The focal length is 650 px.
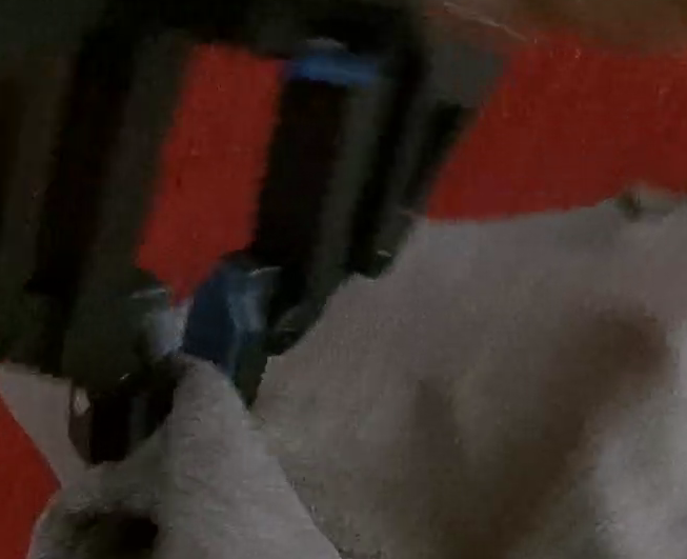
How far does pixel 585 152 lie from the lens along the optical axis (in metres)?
0.296

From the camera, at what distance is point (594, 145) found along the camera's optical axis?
0.294 m

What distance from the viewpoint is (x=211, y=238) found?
0.916ft

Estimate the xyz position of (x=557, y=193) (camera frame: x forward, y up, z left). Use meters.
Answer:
(0.307, 0.047, -0.104)

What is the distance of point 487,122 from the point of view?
279 millimetres

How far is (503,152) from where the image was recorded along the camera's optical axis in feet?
0.946

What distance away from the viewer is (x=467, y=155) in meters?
0.286

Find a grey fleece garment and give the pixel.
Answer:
[680,475]

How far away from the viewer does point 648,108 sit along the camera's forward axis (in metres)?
0.287

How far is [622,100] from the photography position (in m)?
0.283
